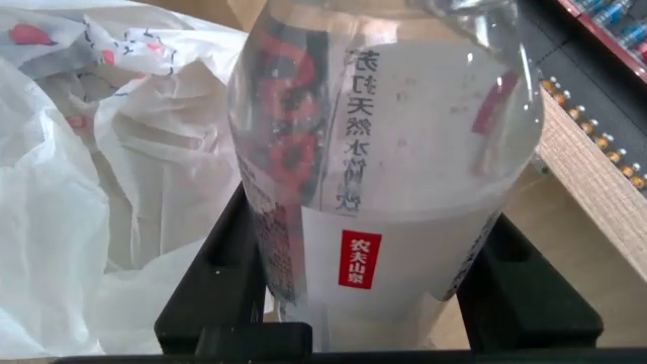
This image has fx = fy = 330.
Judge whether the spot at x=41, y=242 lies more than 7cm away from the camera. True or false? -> true
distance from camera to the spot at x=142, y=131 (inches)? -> 11.8in
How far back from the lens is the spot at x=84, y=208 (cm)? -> 18.1cm
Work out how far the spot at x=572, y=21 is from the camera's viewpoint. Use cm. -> 35.8cm
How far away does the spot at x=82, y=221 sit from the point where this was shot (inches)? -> 6.9in
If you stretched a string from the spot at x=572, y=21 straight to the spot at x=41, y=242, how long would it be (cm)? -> 49.8cm
